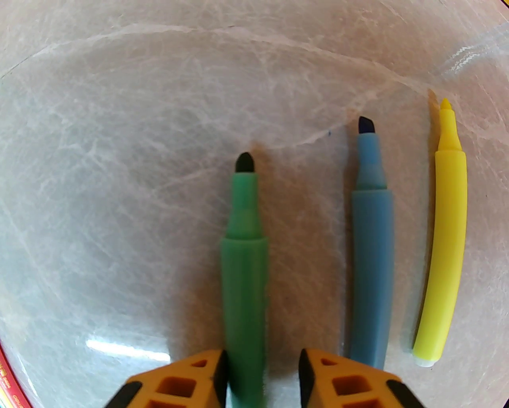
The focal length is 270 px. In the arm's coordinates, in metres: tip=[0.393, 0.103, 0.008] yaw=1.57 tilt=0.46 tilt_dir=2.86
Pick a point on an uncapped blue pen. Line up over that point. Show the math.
Uncapped blue pen: at (372, 271)
Going straight down, the gripper lands at: (262, 351)
Gap right in the picture ≈ 0.037 m
Gap up in the picture ≈ 0.031 m
Picture right, in the arm's axes = (cos(yaw), sin(yaw)) = (cos(1.57), sin(1.57)) = (0.001, 1.000)
Picture up, in the arm's axes = (-sin(yaw), cos(yaw)) = (-1.000, 0.001)
Move = gap right · picture right + gap up · picture up = 0.037 · (0.001, 1.000) + 0.031 · (-1.000, 0.001) = (-0.031, 0.037) m
Goal = tip + move = (0.393, 0.103) + (-0.031, 0.037) = (0.362, 0.140) m
Distance to move = √((-0.031)² + 0.037²) = 0.048 m
Lined up to begin with (within 0.02 m)? 0.048 ≥ 0.02, so no
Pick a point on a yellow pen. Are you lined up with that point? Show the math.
Yellow pen: at (443, 255)
Going straight down, the gripper lands at: (262, 351)
Gap right in the picture ≈ 0.076 m
Gap up in the picture ≈ 0.033 m
Picture right, in the arm's axes = (cos(yaw), sin(yaw)) = (cos(1.57), sin(1.57)) = (0.001, 1.000)
Picture up, in the arm's axes = (-sin(yaw), cos(yaw)) = (-1.000, 0.001)
Move = gap right · picture right + gap up · picture up = 0.076 · (0.001, 1.000) + 0.033 · (-1.000, 0.001) = (-0.033, 0.076) m
Goal = tip + move = (0.393, 0.103) + (-0.033, 0.076) = (0.360, 0.179) m
Distance to move = √((-0.033)² + 0.076²) = 0.083 m
Lined up (within 0.02 m)? 0.083 ≥ 0.02, so no
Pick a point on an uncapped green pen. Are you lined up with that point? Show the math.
Uncapped green pen: at (244, 259)
Going straight down, the gripper lands at: (262, 351)
Gap right in the picture ≈ -0.006 m
Gap up in the picture ≈ 0.038 m
Picture right, in the arm's axes = (cos(yaw), sin(yaw)) = (cos(1.57), sin(1.57)) = (0.001, 1.000)
Picture up, in the arm's axes = (-sin(yaw), cos(yaw)) = (-1.000, 0.001)
Move = gap right · picture right + gap up · picture up = -0.006 · (0.001, 1.000) + 0.038 · (-1.000, 0.001) = (-0.038, -0.006) m
Goal = tip + move = (0.393, 0.103) + (-0.038, -0.006) = (0.355, 0.097) m
Distance to move = √((-0.038)² + (-0.006)²) = 0.038 m
Lined up (within 0.02 m)? 0.038 ≥ 0.02, so no
